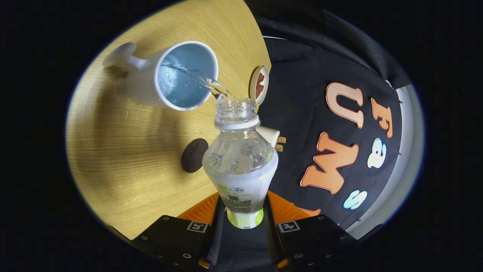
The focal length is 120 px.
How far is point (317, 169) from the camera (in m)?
0.587
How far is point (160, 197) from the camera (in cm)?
21.0
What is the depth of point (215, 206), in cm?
10.5
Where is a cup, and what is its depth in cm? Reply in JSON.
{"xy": [165, 84], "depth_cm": 14.2}
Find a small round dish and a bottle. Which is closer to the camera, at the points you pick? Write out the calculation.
Small round dish: pixel (262, 80), depth: about 52.3 cm
Bottle: pixel (240, 157), depth: about 8.3 cm
Compare the depths: 8.3 < 52.3
Closer: bottle
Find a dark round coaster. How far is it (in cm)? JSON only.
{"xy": [191, 157], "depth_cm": 30.1}
